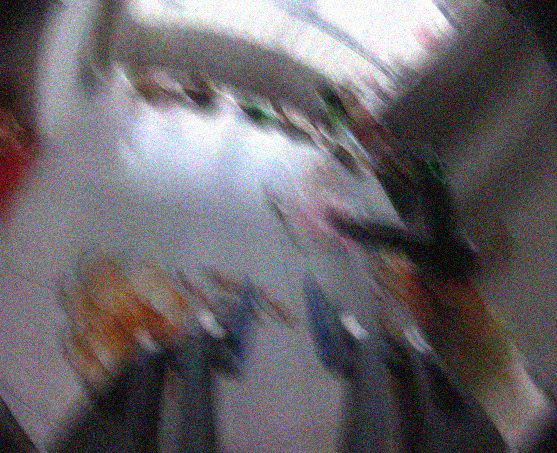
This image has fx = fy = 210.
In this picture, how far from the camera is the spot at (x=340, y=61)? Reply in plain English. The estimated depth of the spot at (x=340, y=61) from the camera is 141.1 centimetres.
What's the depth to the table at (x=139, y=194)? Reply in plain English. The estimated depth of the table at (x=139, y=194) from the camera is 16.2 centimetres.
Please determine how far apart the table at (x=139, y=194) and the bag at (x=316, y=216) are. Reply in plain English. Measured point to point, the table at (x=139, y=194) and the bag at (x=316, y=216) are 20.2 centimetres apart.
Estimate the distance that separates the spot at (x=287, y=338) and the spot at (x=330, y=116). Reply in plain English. Going straight from the spot at (x=287, y=338) to the spot at (x=330, y=116) covers 139.7 centimetres.
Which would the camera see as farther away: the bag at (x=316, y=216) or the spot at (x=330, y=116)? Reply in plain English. Out of the bag at (x=316, y=216) and the spot at (x=330, y=116), the one further from the camera is the spot at (x=330, y=116).
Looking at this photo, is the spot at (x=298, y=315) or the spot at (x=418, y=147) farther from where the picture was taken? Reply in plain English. Looking at the spot at (x=298, y=315) and the spot at (x=418, y=147), the one further back is the spot at (x=418, y=147).
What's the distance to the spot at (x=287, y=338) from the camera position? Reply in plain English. From the viewpoint of this photo, the spot at (x=287, y=338) is 15.4 centimetres away.
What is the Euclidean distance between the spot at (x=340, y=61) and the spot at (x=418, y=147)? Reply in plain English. The straight-line distance between the spot at (x=340, y=61) and the spot at (x=418, y=147) is 118.0 centimetres.
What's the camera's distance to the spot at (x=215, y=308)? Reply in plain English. The z-distance from the camera to the spot at (x=215, y=308) is 14.3 centimetres.
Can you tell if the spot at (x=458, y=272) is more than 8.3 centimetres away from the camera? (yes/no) yes
